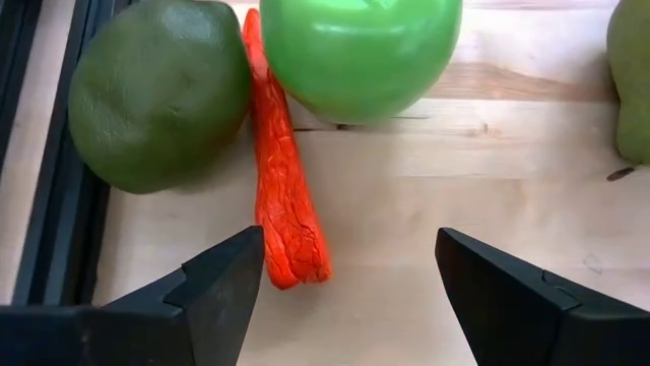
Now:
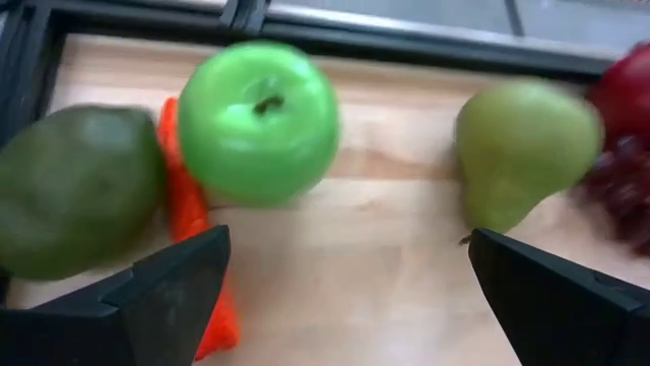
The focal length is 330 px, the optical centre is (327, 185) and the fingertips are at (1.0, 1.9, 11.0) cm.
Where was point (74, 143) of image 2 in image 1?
[155, 32]
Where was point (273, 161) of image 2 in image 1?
[377, 48]
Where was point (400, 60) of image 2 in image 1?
out of view
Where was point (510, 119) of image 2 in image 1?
out of view
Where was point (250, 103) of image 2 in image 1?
out of view
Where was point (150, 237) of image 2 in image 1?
[236, 157]
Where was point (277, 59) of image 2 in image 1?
out of view
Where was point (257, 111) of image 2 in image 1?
out of view
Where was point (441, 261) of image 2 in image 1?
[578, 201]
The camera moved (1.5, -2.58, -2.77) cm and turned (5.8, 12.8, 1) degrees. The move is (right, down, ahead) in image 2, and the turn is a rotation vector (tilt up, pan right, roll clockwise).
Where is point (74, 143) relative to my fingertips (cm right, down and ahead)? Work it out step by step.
Same point in image 1: (155, 32)
Lens distortion: small
With the camera's turn undone = (155, 32) rotated by (-5.8, -12.8, -1) degrees = (55, 54)
Shift in y = 54 - 143 = -89 px
Pixels from centre = 54 - 185 = -131 px
Depth = (focal length * move down - pixels from centre * move ahead) / shift = (330 * (-2.58) - (-131) * (-2.77)) / (-89) = (-851.4 - 362.87) / (-89) = -1214.27 / (-89) = 13.6 cm
Right of the camera ≈ -10.6 cm
Down from the camera ≈ -1.7 cm
Offset = (right, down, depth) - fingertips = (-10.6, -1.7, 13.6) - (1.0, 1.9, 11.0) = (-11.6, -3.6, 2.6) cm
If I closed now, would that point be between the fingertips? no
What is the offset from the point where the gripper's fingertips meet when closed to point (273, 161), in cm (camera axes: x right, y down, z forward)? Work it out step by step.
Same point in image 1: (377, 48)
Lens distortion: small
With the camera's turn undone = (377, 48) rotated by (-5.8, -12.8, -1) degrees = (300, 87)
Shift in y = 87 - 161 = -74 px
Pixels from centre = 87 - 185 = -98 px
Depth = (focal length * move down - pixels from centre * move ahead) / shift = (330 * (-2.58) - (-98) * (-2.77)) / (-74) = (-851.4 - 271.46) / (-74) = -1122.86 / (-74) = 15.2 cm
Right of the camera = (x - centre x) * depth / focal length = (273 - 327) * 15.2 / 330 = -2.5 cm
Down from the camera = (y - centre y) * depth / focal length = (161 - 185) * 15.2 / 330 = -1.1 cm
Offset = (right, down, depth) - fingertips = (-2.5, -1.1, 15.2) - (1.0, 1.9, 11.0) = (-3.5, -3.0, 4.2) cm
If I closed now, would that point be between the fingertips? no
